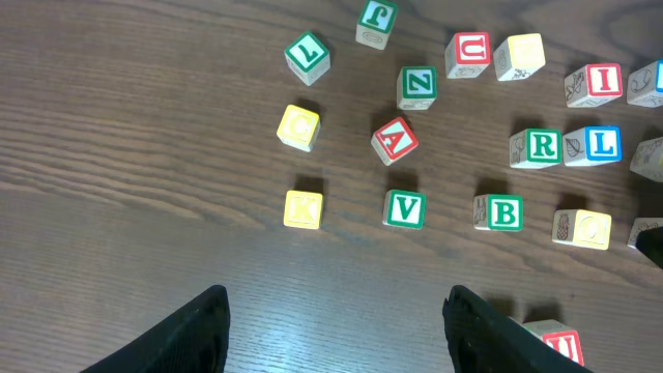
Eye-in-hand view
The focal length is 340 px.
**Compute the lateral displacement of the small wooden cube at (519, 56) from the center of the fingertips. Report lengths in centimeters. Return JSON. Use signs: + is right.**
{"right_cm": 16.4}

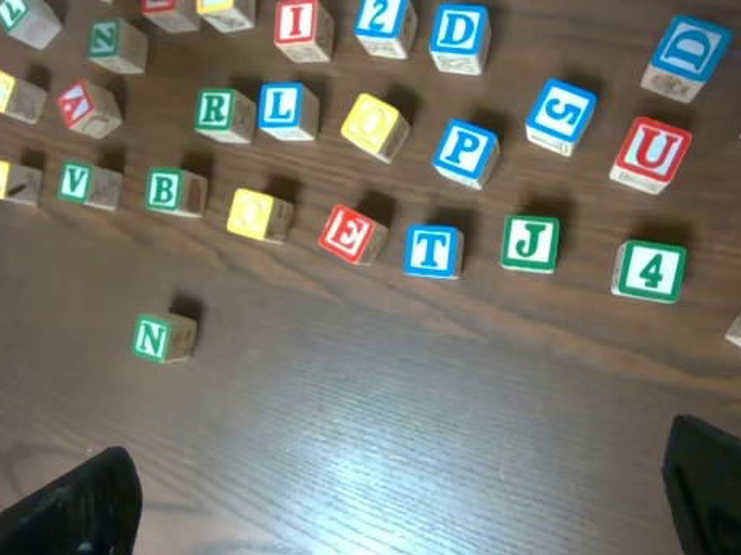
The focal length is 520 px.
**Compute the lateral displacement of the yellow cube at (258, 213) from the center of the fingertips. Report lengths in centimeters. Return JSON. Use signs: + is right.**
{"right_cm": -8.5}

